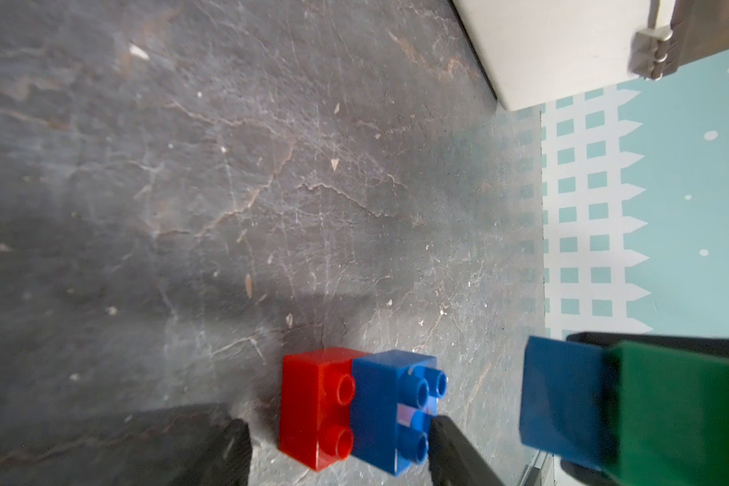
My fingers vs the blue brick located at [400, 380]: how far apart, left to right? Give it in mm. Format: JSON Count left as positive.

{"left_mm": -21}

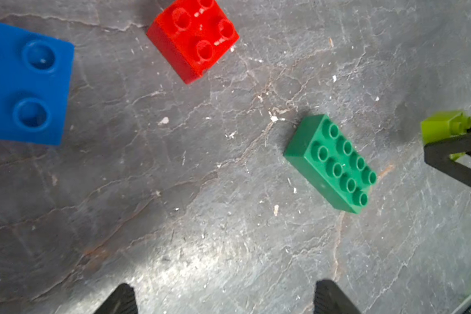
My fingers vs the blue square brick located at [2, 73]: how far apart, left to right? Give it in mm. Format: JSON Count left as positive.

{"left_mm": 64}

